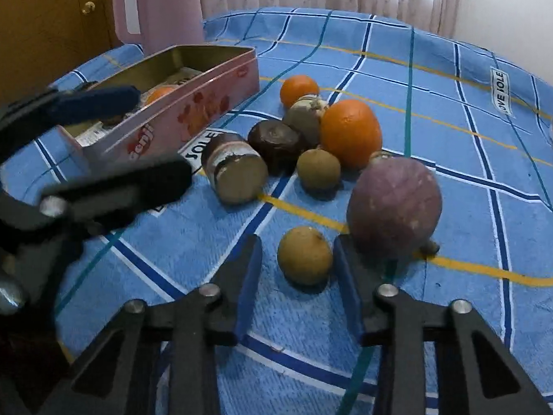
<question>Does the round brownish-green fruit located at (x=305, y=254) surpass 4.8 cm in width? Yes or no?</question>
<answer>no</answer>
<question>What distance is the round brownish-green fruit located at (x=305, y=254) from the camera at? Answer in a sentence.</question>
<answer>The range from the camera to the round brownish-green fruit located at (x=305, y=254) is 10.7 cm.</answer>
